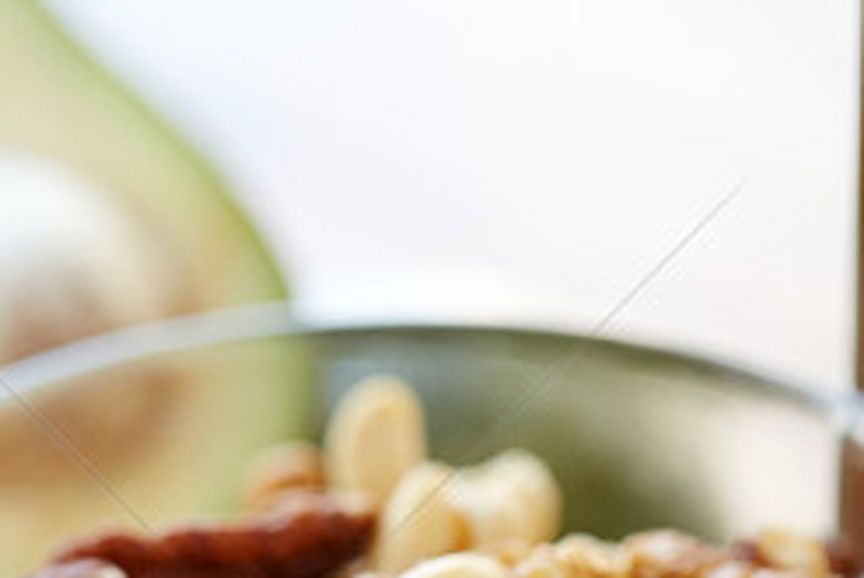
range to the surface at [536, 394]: 44.4 centimetres
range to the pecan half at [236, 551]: 40.9 centimetres
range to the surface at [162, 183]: 49.2 centimetres
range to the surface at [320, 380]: 45.1 centimetres
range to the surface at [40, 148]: 49.1 centimetres
